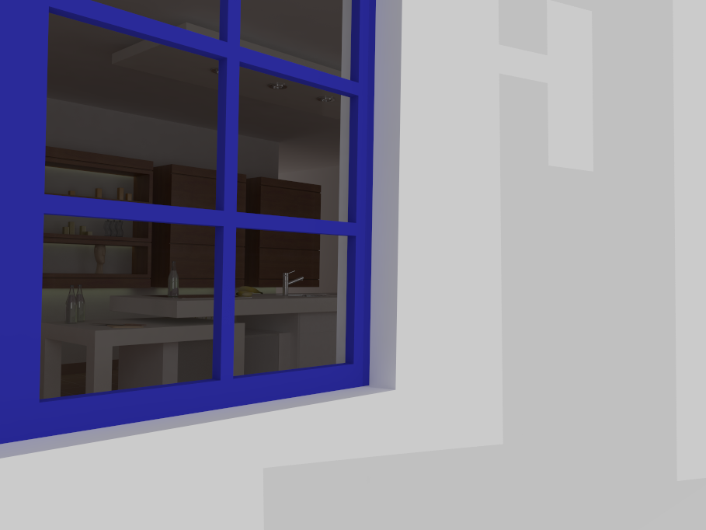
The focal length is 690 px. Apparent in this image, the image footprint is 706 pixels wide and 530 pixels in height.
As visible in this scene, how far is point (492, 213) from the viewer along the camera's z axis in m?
1.93

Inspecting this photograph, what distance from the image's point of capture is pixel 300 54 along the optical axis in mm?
4814

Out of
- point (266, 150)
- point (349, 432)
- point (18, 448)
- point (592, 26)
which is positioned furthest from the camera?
point (266, 150)

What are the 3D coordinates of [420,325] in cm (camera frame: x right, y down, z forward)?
(17, 15, 170)

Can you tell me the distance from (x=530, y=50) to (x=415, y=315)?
95 centimetres

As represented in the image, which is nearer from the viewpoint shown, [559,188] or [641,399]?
[559,188]

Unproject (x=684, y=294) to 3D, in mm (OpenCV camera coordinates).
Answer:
(1479, 133, 3072)

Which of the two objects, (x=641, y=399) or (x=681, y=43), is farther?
(x=681, y=43)

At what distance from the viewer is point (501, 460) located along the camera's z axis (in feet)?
6.46

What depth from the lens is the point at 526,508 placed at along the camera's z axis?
2.08 metres

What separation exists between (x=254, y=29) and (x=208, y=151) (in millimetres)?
3246

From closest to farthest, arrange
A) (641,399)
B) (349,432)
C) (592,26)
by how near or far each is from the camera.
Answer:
(349,432), (592,26), (641,399)

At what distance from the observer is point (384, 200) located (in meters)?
1.66

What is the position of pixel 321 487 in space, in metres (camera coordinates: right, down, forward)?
(-0.07, 0.47, 1.45)

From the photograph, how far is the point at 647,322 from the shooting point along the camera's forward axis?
2.76 metres

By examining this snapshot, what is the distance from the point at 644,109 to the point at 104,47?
361 centimetres

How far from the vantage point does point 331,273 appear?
9900 millimetres

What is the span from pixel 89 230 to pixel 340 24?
11.2 feet

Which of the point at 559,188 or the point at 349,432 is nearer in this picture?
the point at 349,432

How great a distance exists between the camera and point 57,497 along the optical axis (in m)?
1.05

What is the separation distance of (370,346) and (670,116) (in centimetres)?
200

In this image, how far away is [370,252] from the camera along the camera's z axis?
1687 millimetres

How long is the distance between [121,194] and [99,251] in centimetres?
57
